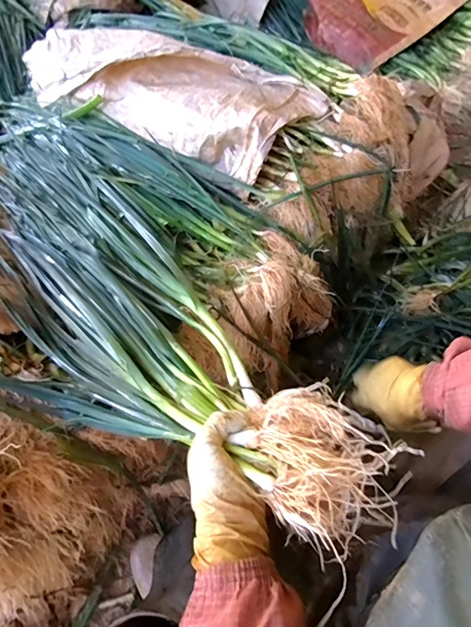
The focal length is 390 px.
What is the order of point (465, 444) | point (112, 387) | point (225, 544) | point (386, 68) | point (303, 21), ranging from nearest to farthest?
point (225, 544), point (112, 387), point (465, 444), point (386, 68), point (303, 21)

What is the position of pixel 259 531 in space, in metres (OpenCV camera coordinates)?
(0.020, 0.180, 0.324)

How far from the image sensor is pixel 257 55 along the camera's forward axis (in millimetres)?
739

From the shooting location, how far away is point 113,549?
2.088 ft

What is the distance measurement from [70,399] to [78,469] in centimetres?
8.8

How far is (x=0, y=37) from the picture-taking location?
103.2 centimetres

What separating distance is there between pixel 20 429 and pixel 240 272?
352mm

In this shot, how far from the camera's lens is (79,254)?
0.64 metres

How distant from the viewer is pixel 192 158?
679 millimetres

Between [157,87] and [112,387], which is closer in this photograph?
[112,387]

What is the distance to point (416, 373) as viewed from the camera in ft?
1.47

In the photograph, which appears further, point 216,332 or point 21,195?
point 21,195

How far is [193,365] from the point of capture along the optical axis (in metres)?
0.44

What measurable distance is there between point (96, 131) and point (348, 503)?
0.70 meters

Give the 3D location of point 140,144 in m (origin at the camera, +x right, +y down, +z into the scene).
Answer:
(-0.168, -0.299, 0.693)

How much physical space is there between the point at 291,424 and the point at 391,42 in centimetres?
154.4

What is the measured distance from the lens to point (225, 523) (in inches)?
12.30

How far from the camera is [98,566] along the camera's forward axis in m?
0.62

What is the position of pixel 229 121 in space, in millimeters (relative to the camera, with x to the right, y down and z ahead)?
(-9, -301, 614)

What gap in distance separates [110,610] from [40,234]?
0.63 m

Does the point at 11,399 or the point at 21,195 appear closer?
the point at 11,399

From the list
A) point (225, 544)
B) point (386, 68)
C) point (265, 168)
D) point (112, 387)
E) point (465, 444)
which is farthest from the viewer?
point (386, 68)

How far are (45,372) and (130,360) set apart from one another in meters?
0.15
